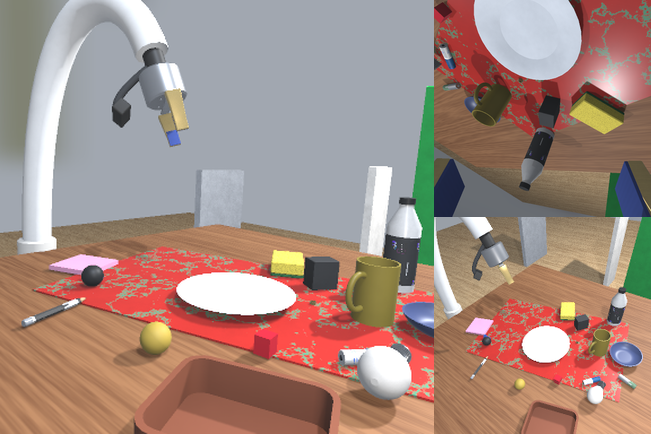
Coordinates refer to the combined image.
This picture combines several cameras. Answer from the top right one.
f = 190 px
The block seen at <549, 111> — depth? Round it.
approx. 18 in
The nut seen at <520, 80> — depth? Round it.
approx. 19 in
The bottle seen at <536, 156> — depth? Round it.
approx. 21 in
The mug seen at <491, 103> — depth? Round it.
approx. 19 in
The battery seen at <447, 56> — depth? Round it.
approx. 19 in
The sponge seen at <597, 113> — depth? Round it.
approx. 16 in
